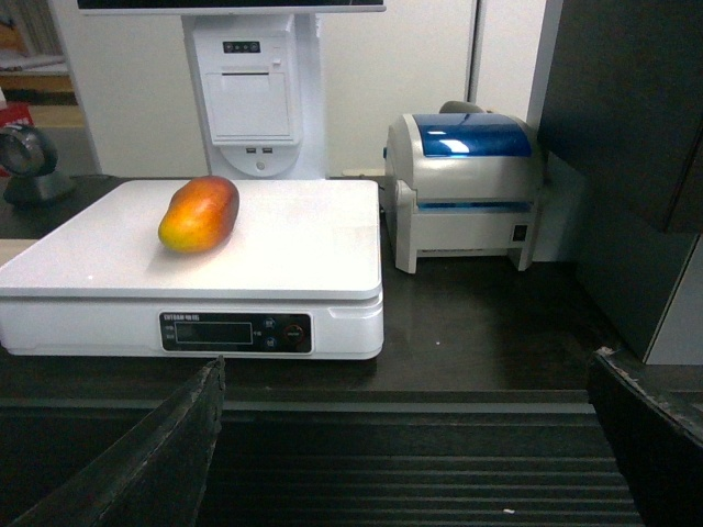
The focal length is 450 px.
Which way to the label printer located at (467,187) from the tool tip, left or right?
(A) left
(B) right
B
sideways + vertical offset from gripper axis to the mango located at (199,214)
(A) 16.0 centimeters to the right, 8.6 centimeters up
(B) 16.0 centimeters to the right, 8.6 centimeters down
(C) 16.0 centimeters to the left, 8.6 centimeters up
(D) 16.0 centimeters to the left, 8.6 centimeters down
D
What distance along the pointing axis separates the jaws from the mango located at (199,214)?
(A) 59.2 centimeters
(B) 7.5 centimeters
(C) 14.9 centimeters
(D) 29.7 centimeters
D
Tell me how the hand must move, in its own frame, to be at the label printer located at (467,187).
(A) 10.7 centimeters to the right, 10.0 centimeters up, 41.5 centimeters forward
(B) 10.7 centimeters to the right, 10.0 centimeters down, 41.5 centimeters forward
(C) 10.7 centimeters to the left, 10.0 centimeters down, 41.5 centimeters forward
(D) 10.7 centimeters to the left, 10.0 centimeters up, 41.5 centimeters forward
B
